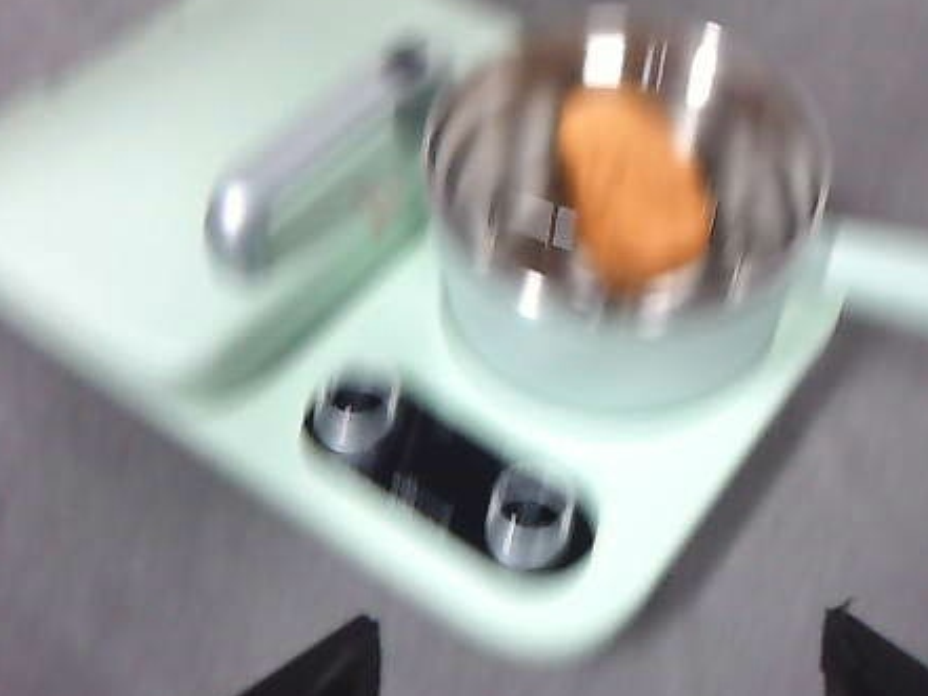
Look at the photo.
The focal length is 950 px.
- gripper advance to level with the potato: 0.270 m.
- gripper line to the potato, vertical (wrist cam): 0.024 m up.
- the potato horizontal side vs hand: Right.
